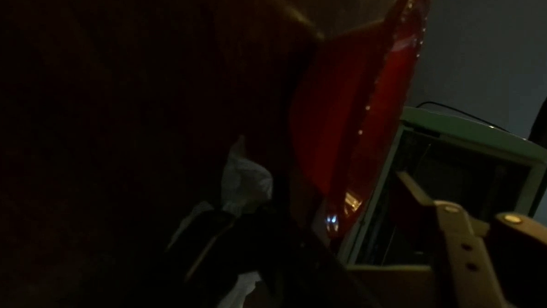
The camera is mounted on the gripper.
<question>If you stretched a string from the spot at (50, 47) straight to the white crumpled scrap seen at (246, 179), how long would it be in cm? Don't use digits.</question>
<answer>ten centimetres</answer>
<question>In this picture, how far from the camera is the spot at (252, 96) in cm? Don't use digits.</question>
<answer>fifteen centimetres</answer>
<question>What's the distance from my viewpoint to the white crumpled scrap seen at (246, 179) in cm? Don't use digits.</question>
<answer>fifteen centimetres</answer>
<question>Estimate depth: the spot at (21, 247). [cm] Don't use digits.</question>
<answer>eight centimetres</answer>
<question>Depth estimate for the spot at (473, 71), please. [cm] Don't use digits.</question>
<answer>eighty-two centimetres</answer>
<question>how far away is the spot at (352, 117) from the camera in this shot
[cm] Don't use digits.</question>
<answer>thirteen centimetres</answer>
<question>How far is the spot at (148, 31) from me, looking through this camera in cm? Don't use digits.</question>
<answer>nine centimetres</answer>
<question>Tell me how far into the scene the spot at (50, 47) sits, measured from the camera. [cm] Don't use digits.</question>
<answer>seven centimetres</answer>
